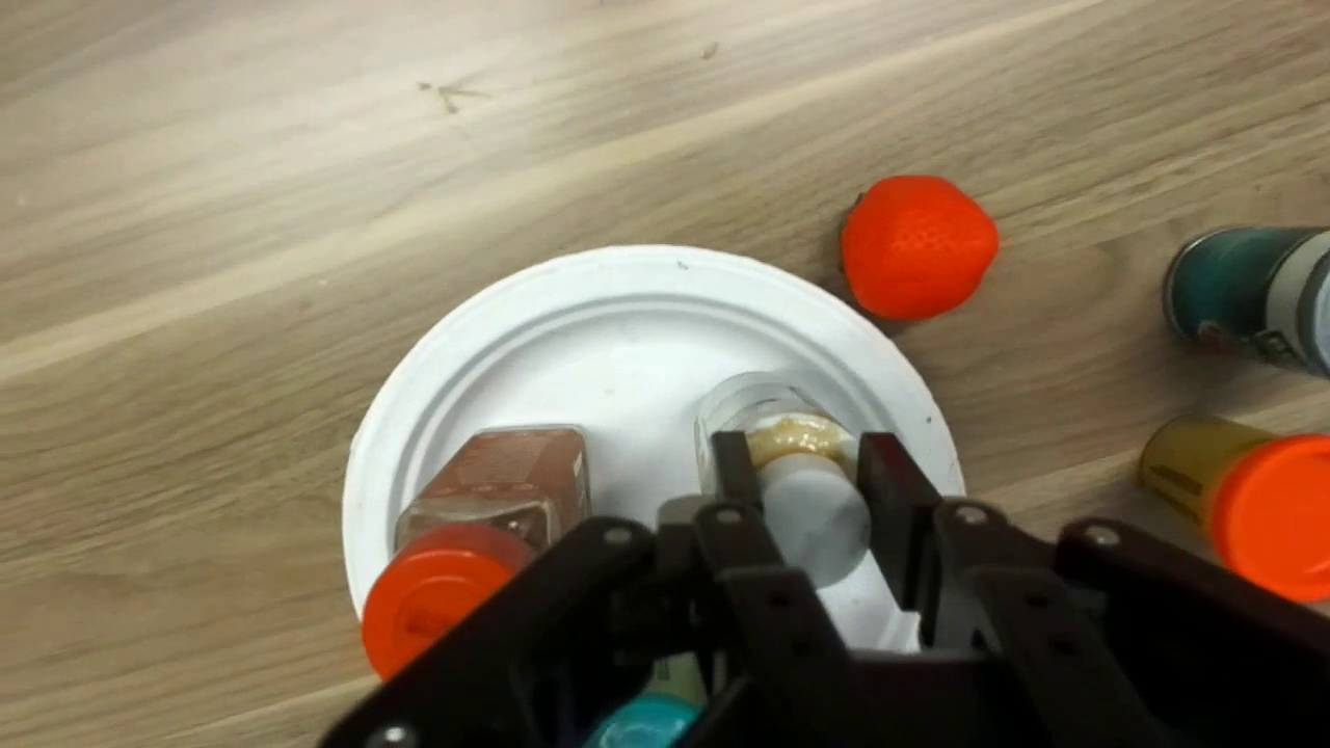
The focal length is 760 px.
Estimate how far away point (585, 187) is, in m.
0.261
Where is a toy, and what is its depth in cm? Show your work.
Pixel: (920, 248)
Opposite edges: (871, 314), (955, 187)
Size in the image = sqrt((955 - 871)^2 + (314 - 187)^2) = 152 px
Physical size ≈ 4.4 cm
Depth = focal length * physical size / size in the image = 760 * 4.4 / 152 = 22.0 cm
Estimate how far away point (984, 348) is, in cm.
27.0
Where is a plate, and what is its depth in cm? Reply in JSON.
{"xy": [630, 349], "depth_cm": 26.9}
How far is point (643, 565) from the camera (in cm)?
11.7
